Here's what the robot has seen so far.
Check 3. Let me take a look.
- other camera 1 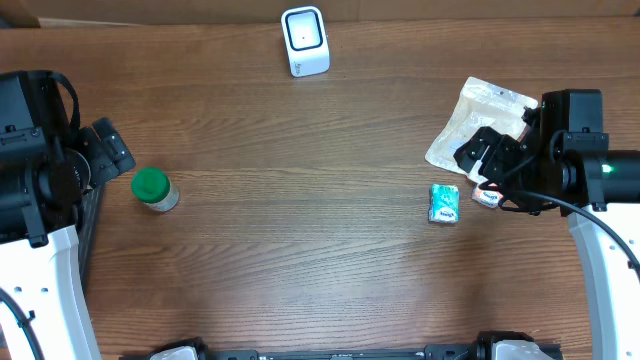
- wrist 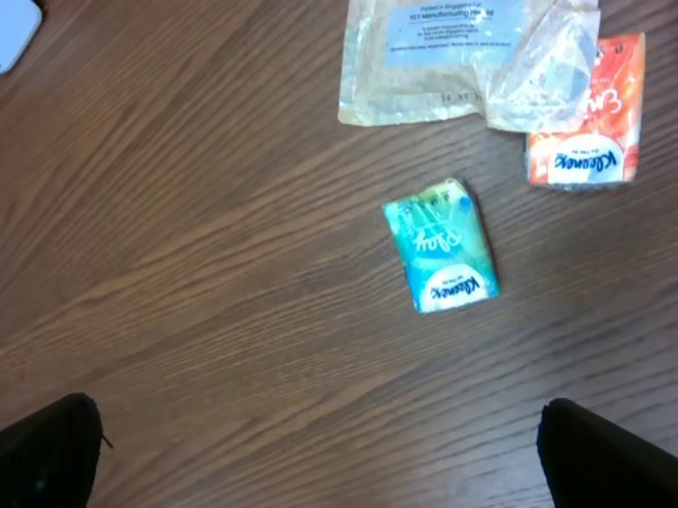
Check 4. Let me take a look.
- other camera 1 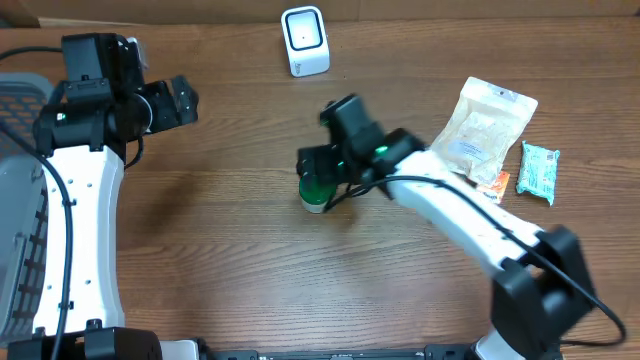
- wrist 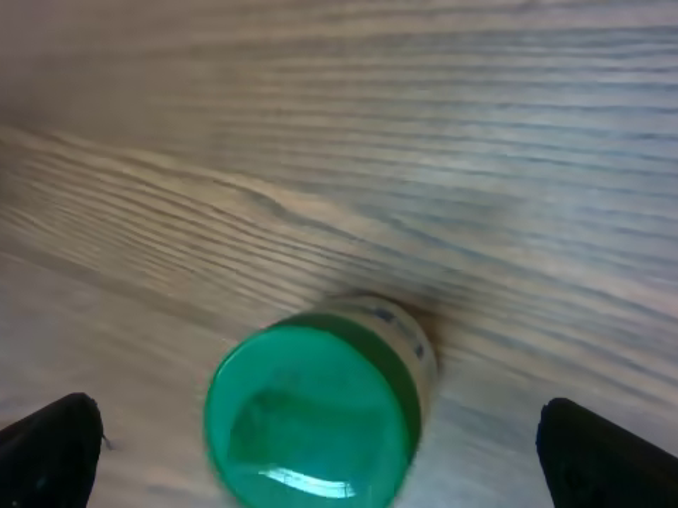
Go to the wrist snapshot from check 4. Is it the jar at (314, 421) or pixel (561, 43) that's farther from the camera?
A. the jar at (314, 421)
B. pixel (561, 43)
B. pixel (561, 43)
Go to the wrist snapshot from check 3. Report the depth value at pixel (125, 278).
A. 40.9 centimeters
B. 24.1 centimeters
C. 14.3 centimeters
A. 40.9 centimeters
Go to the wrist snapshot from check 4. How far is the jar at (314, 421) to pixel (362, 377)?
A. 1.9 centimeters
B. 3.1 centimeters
A. 1.9 centimeters
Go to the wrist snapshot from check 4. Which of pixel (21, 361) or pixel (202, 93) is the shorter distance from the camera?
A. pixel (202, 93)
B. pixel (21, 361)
A. pixel (202, 93)
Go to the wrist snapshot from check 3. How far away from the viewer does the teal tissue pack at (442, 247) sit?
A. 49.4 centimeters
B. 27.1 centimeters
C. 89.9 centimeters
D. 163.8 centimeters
B. 27.1 centimeters
